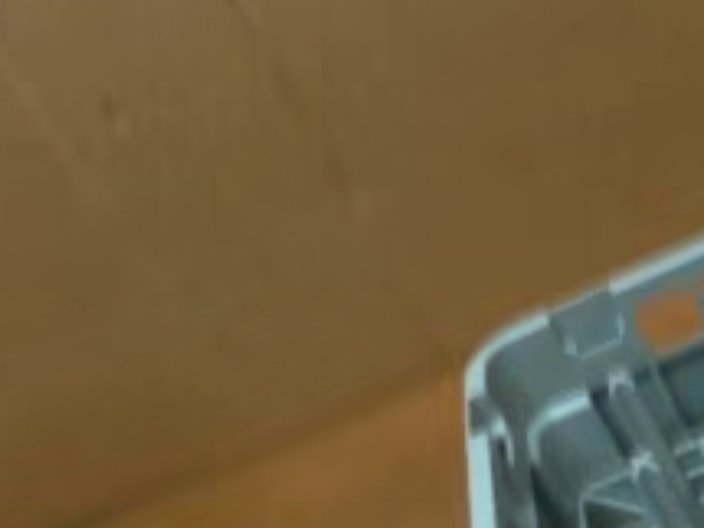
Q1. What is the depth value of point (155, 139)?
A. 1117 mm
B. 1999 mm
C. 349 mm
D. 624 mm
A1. D

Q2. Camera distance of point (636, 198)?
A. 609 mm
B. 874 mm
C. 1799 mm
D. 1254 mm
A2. A

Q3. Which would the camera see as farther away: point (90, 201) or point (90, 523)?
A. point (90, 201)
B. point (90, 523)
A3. B

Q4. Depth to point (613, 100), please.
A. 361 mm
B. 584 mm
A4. B

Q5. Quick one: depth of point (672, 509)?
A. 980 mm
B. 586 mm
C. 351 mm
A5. C

